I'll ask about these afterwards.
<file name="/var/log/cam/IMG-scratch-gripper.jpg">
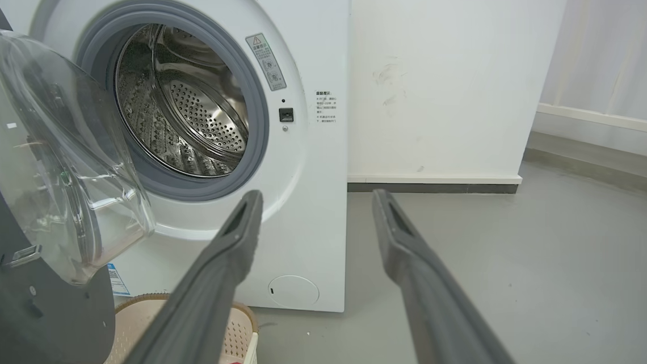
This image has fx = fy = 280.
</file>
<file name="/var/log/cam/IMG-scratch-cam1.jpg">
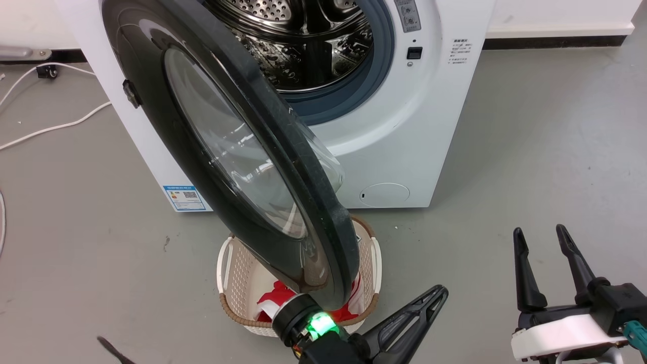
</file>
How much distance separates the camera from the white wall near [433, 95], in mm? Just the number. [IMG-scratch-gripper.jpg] 979
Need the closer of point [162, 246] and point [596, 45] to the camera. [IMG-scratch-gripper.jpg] point [162, 246]
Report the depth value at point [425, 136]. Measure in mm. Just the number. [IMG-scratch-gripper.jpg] 1042
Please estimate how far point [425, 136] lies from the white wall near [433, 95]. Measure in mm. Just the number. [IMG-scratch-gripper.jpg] 149
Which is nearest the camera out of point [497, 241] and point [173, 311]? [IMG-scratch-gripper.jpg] point [173, 311]
